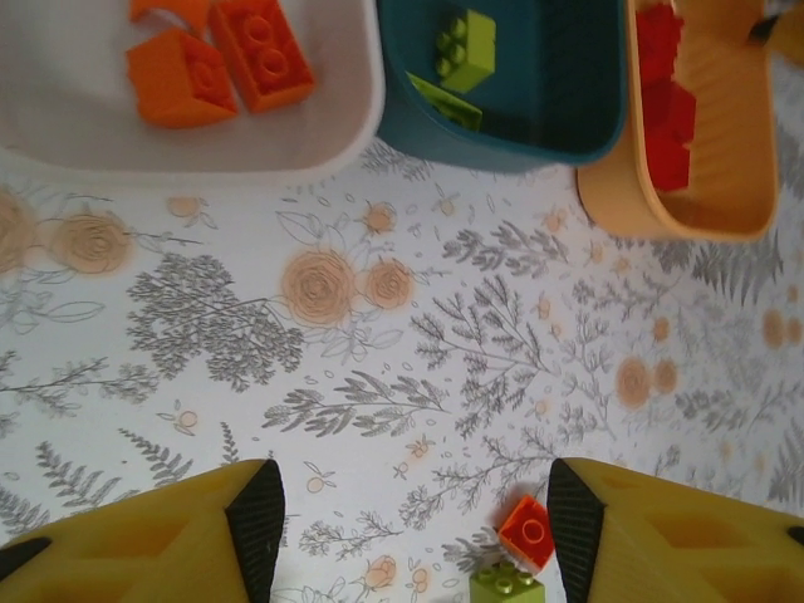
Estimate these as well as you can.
- Reading the objects left to right like words in a sentence, does the small lime green brick at x=498, y=583 come before or after the orange lego at x=253, y=34?
Options: before | after
- after
- From the camera's view, which side of the gripper, right or left, is opposite the side the small lime green brick at x=498, y=583 is on?
Options: left | right
- left
- Placing a thin print of this photo face up on a lightbox and looking down, which side would the orange lego at x=253, y=34 appear on: right or left?
Options: right | left
- left
- Reading the photo row by row from the top, which of the orange lego at x=253, y=34 or the small lime green brick at x=498, y=583 would you reach first?
Options: the orange lego | the small lime green brick
- the orange lego
